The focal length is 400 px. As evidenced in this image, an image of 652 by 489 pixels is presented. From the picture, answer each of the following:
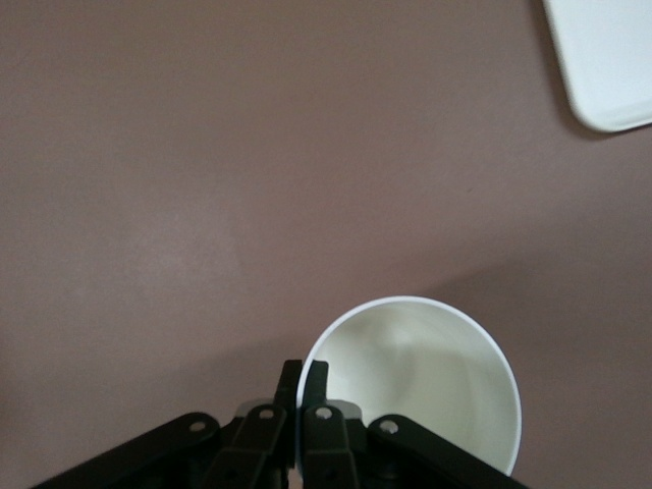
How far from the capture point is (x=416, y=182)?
328 millimetres

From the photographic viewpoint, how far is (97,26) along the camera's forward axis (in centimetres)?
33.5

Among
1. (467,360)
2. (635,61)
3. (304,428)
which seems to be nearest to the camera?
(304,428)

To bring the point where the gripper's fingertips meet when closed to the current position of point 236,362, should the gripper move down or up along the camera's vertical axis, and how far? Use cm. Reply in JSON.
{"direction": "down", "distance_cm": 3.3}

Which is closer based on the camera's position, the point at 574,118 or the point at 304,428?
the point at 304,428

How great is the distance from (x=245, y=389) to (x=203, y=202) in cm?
16.1

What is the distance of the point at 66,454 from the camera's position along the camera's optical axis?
1.094 feet

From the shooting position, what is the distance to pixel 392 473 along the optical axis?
105 mm

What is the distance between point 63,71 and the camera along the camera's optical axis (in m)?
0.335

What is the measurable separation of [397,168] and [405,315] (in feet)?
0.538

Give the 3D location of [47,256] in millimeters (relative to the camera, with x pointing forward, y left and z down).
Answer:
(335, 241, 6)

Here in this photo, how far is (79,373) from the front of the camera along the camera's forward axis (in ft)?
1.095

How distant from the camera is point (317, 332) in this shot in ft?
1.079

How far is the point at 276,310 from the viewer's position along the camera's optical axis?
12.99 inches

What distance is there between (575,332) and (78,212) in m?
0.429

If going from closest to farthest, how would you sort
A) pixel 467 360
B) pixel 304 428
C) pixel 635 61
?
1. pixel 304 428
2. pixel 467 360
3. pixel 635 61

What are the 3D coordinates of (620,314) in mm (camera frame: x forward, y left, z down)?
(322, -240, 54)

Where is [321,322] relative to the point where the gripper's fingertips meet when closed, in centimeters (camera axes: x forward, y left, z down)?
(16.5, -0.4, -0.1)

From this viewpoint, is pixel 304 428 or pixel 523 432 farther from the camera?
pixel 523 432

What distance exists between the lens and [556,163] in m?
0.324

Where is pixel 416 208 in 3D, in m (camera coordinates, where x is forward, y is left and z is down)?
(0.327, -0.072, -0.034)

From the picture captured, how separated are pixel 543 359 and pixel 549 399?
0.034 meters

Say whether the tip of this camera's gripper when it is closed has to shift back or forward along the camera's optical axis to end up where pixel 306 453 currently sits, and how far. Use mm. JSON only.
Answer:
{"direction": "back", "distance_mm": 69}

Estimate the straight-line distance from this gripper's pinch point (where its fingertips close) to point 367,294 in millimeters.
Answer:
171

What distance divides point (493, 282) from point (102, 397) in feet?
1.127
